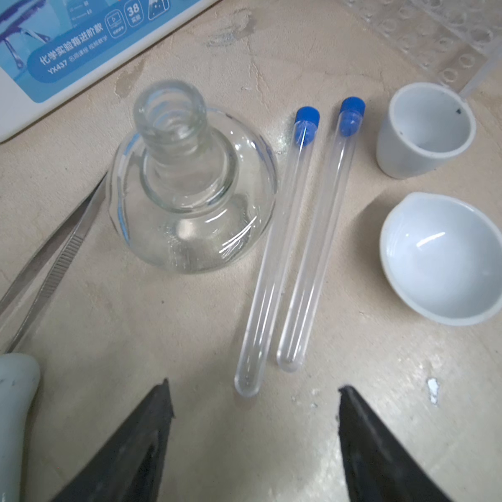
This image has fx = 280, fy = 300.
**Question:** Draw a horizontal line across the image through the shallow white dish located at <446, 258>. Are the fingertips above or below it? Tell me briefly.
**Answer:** In the image, the fingertips are below the shallow white dish located at <446, 258>.

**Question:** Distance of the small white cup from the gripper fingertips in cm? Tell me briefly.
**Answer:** Close to 17.2 centimeters.

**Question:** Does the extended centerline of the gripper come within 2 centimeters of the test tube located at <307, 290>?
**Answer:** No

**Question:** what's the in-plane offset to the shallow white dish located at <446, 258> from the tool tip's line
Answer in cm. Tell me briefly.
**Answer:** 10.8 centimeters to the right and 1.1 centimeters up.

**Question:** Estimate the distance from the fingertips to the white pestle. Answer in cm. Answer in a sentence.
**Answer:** I estimate 11.7 centimeters.

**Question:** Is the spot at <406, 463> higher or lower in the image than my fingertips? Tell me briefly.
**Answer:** The spot at <406, 463> is lower in the image.

